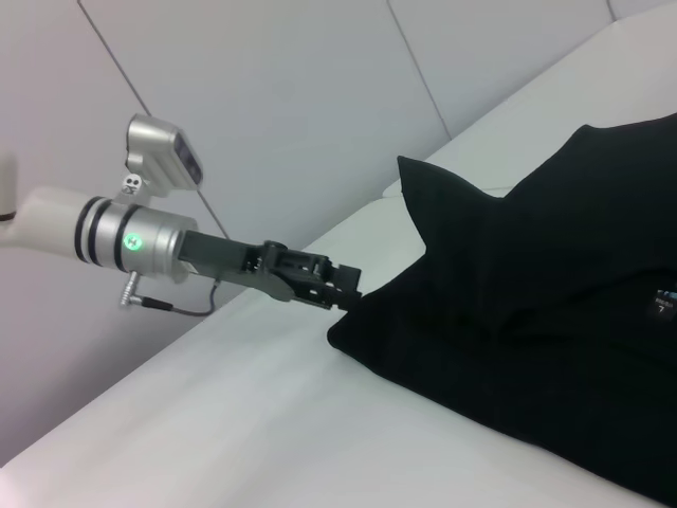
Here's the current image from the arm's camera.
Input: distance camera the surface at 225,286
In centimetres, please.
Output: 90.9 cm
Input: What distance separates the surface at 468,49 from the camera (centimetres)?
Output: 105.6 cm
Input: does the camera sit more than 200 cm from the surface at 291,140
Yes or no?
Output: no
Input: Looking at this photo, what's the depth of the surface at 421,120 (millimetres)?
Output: 1032 mm
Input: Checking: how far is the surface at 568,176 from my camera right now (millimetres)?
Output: 637 mm
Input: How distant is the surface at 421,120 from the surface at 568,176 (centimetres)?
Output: 43.0 cm
